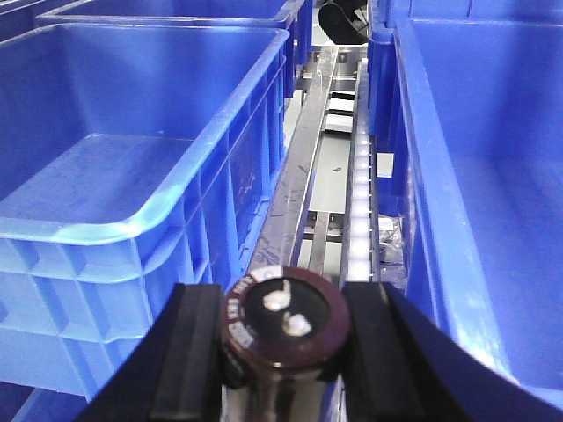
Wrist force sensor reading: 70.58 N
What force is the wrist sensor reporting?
70.58 N
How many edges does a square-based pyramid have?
A square-based pyramid has eight edges.
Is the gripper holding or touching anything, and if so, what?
The gripper doesn't appear to be holding or touching anything.
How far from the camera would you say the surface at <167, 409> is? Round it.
The camera is 0.07 metres from the surface at <167, 409>.
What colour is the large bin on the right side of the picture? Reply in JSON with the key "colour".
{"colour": "blue"}
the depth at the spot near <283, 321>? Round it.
About 0.09 metres.
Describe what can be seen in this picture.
A dark, blurry gripper tip with a reddish rim points toward a gap between open plastic bins, with metal rails running between them.
